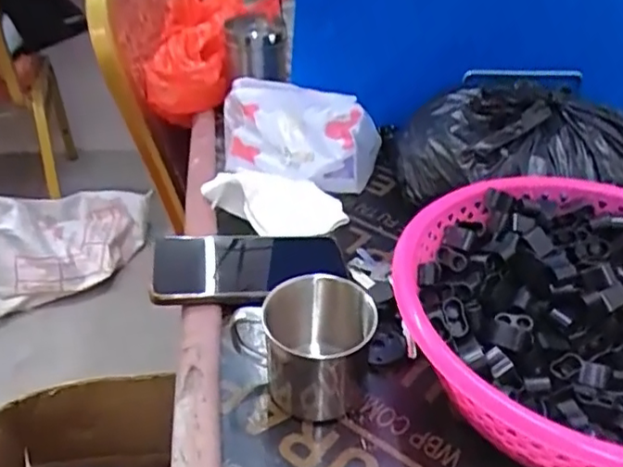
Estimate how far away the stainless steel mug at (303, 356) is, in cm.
42.6
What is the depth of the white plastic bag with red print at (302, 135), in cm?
64.6
